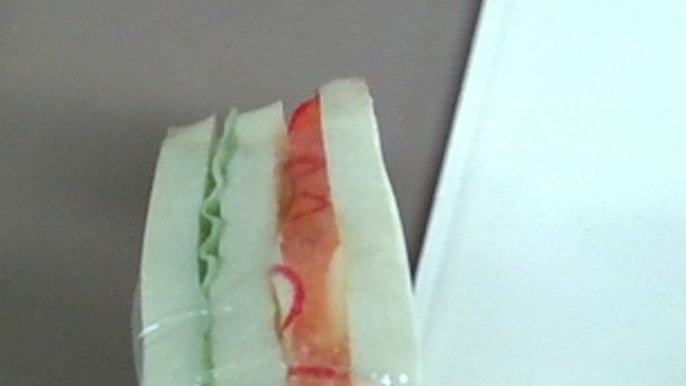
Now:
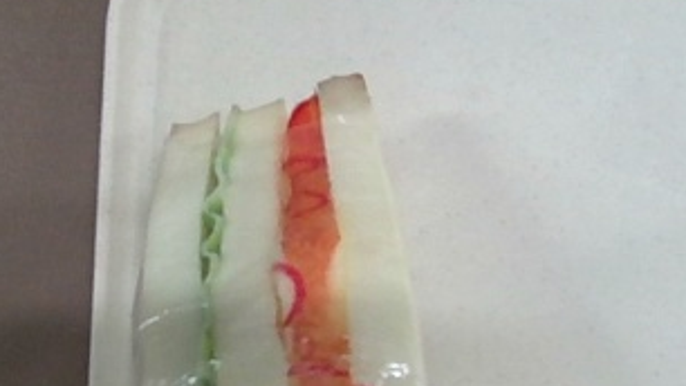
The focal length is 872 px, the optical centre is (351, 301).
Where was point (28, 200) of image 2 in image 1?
[417, 20]
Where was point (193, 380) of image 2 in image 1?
moved
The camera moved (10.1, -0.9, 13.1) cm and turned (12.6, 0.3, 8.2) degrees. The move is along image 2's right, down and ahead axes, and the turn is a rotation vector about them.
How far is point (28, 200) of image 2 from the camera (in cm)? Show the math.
Same point in image 1: (417, 20)
Lens distortion: small
Without the rotation = (417, 20) rotated by (-12.6, -0.3, -8.2) degrees = (384, 214)
Shift in x = 384 − 28 = 356 px
Pixels from centre = 384 − 351 = 33 px
Depth = (focal length × move right − pixels from centre × move ahead) ÷ shift = (872 × 10.1 − 33 × 13.1) ÷ 356 = (8807.2 − 432.3) ÷ 356 = 8374.9 ÷ 356 = 23.5 cm
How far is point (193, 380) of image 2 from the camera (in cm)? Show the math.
Same point in image 1: it moved, so can't triangulate
Depth by eye ≈ 15.1 cm
